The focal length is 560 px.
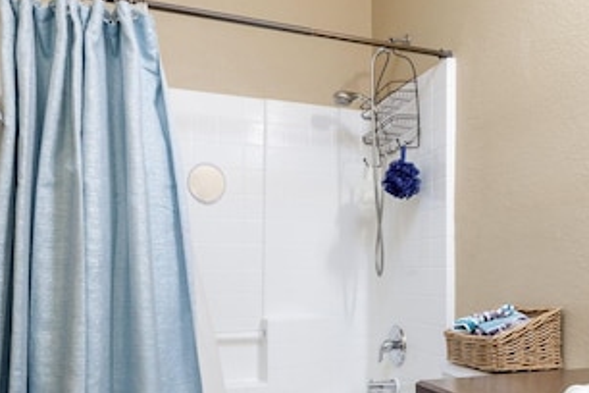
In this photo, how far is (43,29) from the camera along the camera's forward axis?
1.90 metres

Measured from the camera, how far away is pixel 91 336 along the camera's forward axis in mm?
1687

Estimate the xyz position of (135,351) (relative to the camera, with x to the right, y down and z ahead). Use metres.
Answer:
(-0.47, 0.47, 1.73)

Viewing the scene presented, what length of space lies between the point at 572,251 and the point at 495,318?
10.8 inches

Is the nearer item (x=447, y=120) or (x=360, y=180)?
(x=447, y=120)

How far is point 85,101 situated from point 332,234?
1332 millimetres

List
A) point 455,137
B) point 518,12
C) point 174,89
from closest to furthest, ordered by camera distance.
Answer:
point 518,12, point 455,137, point 174,89

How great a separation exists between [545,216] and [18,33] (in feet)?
5.29

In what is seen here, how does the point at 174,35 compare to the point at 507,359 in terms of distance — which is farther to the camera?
the point at 174,35

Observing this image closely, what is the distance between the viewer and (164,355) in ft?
5.83

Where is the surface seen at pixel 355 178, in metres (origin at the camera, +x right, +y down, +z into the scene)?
(0.32, -0.08, 2.85)

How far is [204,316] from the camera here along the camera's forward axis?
83.3 inches

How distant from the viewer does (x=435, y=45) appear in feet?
7.50

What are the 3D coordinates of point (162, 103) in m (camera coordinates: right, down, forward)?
(-0.41, -0.29, 1.97)

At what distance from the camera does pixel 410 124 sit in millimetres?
2419

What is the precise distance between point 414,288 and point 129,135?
3.99ft

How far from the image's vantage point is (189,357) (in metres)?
1.84

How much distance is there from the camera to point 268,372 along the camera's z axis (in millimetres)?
2576

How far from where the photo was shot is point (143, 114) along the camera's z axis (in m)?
1.90

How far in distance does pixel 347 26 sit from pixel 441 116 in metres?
1.09

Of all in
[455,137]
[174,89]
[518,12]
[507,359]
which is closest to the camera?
[507,359]

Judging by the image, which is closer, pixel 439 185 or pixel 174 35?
pixel 439 185

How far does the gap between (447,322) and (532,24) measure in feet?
3.46
